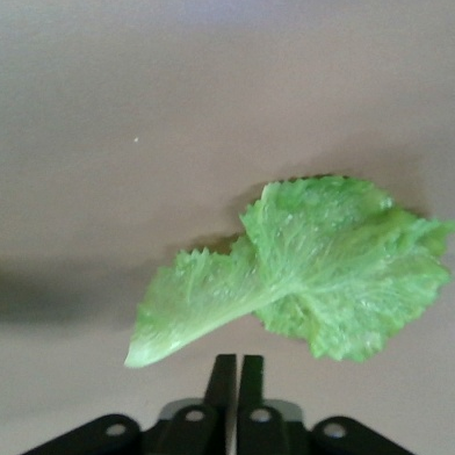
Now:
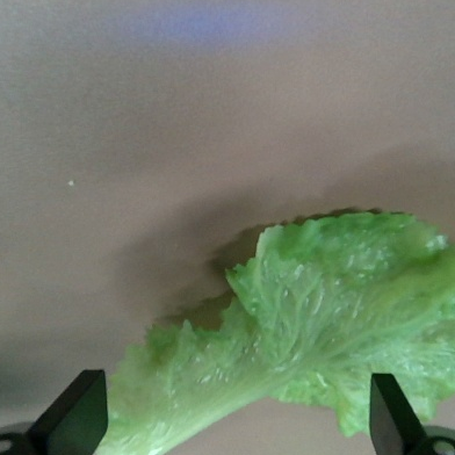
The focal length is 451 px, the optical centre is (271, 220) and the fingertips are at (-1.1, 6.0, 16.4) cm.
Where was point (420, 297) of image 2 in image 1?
[372, 238]
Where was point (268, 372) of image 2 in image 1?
[262, 291]
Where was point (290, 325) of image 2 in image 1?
[280, 255]
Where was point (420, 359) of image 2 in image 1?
[373, 296]
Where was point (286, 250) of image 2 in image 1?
[281, 201]
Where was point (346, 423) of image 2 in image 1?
[316, 343]
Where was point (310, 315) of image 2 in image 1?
[295, 251]
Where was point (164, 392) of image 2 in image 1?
[184, 301]
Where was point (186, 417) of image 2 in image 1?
[199, 320]
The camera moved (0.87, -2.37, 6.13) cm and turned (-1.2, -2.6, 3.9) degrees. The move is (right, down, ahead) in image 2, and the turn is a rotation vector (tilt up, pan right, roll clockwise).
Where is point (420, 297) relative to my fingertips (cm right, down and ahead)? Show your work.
Same point in image 1: (372, 238)
Lens distortion: small
Without the rotation = (372, 238) rotated by (1.2, 2.6, -3.9) degrees = (394, 221)
Parallax in y = 221 − 297 = -76 px
Pixels from centre = 221 − 220 = 1 px
Depth = (focal length × move down − pixels from centre × move ahead) ÷ parallax = (451 × (-2.37) − 1 × 6.13) ÷ (-76) = (-1068.87 − 6.13) ÷ (-76) = -1075 ÷ (-76) = 14.1 cm
Right of the camera = (x − centre x) × depth ÷ focal length = (420 − 271) × 14.1 ÷ 451 = 4.7 cm
Down from the camera = (y − centre y) × depth ÷ focal length = (297 − 220) × 14.1 ÷ 451 = 2.4 cm
Offset = (right, down, depth) − fingertips = (4.7, 2.4, 14.1) − (-1.1, 6.0, 16.4) = (5.8, -3.6, -2.3) cm
Would closing now pinch that exact spot? no
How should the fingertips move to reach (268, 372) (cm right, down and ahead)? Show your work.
Same point in image 1: (262, 291)
Lens distortion: small
Without the rotation = (262, 291) rotated by (1.2, 2.6, -3.9) degrees = (287, 281)
Parallax in y = 281 − 372 = -91 px
Pixels from centre = 281 − 220 = 61 px
Depth = (focal length × move down − pixels from centre × move ahead) ÷ parallax = (451 × (-2.37) − 61 × 6.13) ÷ (-91) = (-1068.87 − 373.93) ÷ (-91) = -1442.8 ÷ (-91) = 15.9 cm
Right of the camera = (x − centre x) × depth ÷ focal length = (268 − 271) × 15.9 ÷ 451 = -0.1 cm
Down from the camera = (y − centre y) × depth ÷ focal length = (372 − 220) × 15.9 ÷ 451 = 5.4 cm
Offset = (right, down, depth) − fingertips = (-0.1, 5.4, 15.9) − (-1.1, 6.0, 16.4) = (1.0, -0.6, -0.5) cm
Would closing now pinch that exact spot? yes
